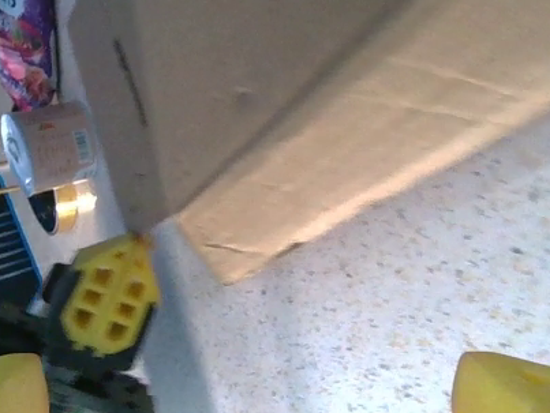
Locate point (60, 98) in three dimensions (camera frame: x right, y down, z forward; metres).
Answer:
(-0.209, -0.105, 0.505)

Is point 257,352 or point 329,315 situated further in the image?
point 257,352

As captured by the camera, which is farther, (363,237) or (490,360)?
(363,237)

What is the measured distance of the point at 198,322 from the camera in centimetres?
39.6

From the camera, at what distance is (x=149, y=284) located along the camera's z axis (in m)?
0.288

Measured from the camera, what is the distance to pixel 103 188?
48.3 cm

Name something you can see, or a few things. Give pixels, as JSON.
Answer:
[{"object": "box", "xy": [348, 14]}]

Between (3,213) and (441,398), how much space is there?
2.841 ft

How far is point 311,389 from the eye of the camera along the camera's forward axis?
0.996ft

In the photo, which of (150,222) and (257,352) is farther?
(257,352)

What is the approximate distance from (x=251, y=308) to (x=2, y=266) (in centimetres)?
68.9

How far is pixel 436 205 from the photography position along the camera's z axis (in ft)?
0.665

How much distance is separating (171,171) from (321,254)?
0.084 m

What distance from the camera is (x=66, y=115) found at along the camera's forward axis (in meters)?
0.448

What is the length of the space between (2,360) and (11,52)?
1.581ft

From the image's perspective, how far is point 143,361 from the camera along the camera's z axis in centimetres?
52.3

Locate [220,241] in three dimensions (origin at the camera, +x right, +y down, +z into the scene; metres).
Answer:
(-0.026, 0.017, 0.251)

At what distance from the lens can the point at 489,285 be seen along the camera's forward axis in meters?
0.195
